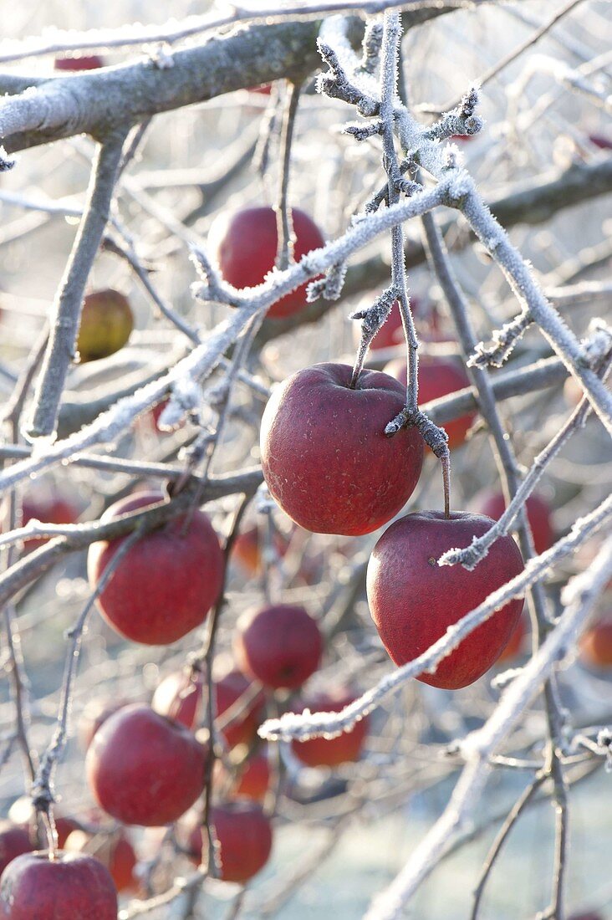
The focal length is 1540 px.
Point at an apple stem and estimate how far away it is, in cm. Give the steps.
Location: (446, 482)
Edge pixels: (446, 452), (447, 518)
Apparent span = √((447 - 446)² + (518 - 452)²) = 66 px
Physical span ≈ 2.8 cm
Depth = focal length · physical span / apparent span = 1540 · 2.8 / 66 = 65.3 cm
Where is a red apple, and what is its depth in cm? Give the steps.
Location: (440, 592)
Edge pixels: (418, 513), (466, 684)
Apparent span = √((466 - 418)² + (684 - 513)²) = 178 px
Physical span ≈ 7.2 cm
Depth = focal length · physical span / apparent span = 1540 · 7.2 / 178 = 62.3 cm
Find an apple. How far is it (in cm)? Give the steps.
Location: (338, 450)
Edge pixels: (308, 367), (367, 533)
Apparent span = √((367 - 308)² + (533 - 367)²) = 176 px
Physical span ≈ 7.0 cm
Depth = focal length · physical span / apparent span = 1540 · 7.0 / 176 = 61.2 cm
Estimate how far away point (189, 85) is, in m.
0.747
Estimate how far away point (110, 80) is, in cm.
72.0
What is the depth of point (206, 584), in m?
0.803
